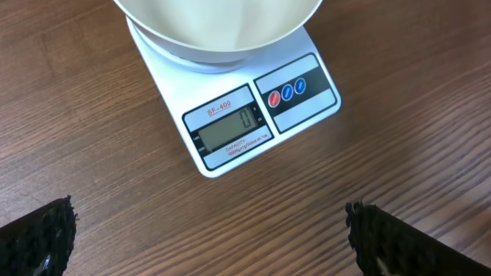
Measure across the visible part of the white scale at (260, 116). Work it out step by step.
Real size: about 14.9 cm
Edge pixels: (165, 101), (305, 31)
Size in pixels = sqrt((305 - 165)^2 + (101 - 31)^2) = 157 px
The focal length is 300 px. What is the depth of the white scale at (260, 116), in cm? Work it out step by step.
Distance from the camera = focal length * real size / size in pixels = 300 * 14.9 / 157 = 28.5 cm
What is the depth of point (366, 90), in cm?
30.8
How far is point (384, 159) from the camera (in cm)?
29.5
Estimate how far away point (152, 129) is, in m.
0.27
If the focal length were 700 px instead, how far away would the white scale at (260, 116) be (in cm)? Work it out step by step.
Distance from the camera = focal length * real size / size in pixels = 700 * 14.9 / 157 = 66.4 cm
